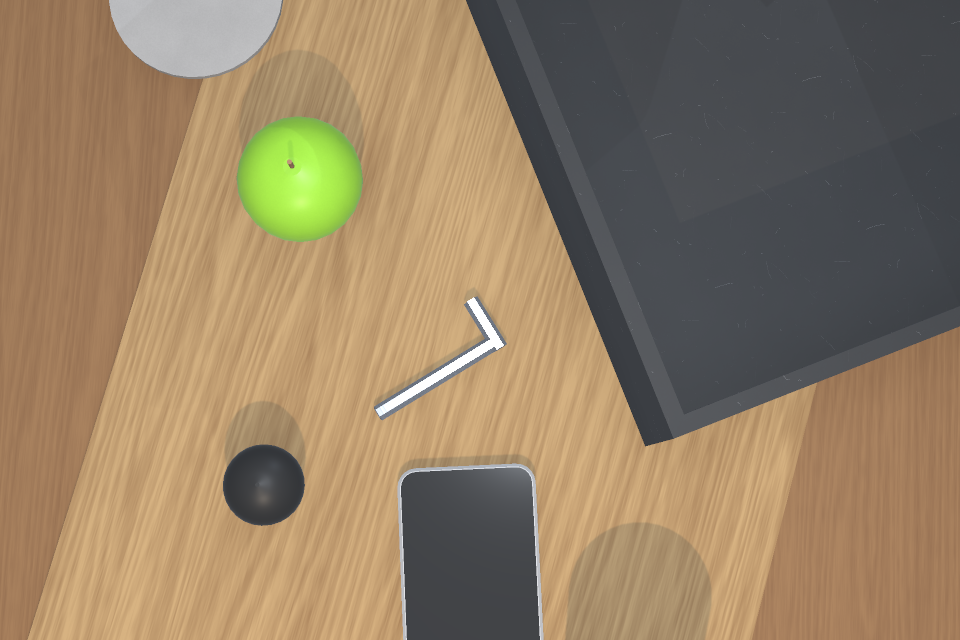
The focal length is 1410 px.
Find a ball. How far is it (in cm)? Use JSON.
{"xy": [263, 485], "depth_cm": 72.5}
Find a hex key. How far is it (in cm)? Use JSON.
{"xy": [450, 366], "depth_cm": 76.7}
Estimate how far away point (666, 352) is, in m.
0.772
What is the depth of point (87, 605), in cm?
76.1
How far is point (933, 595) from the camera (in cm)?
76.1
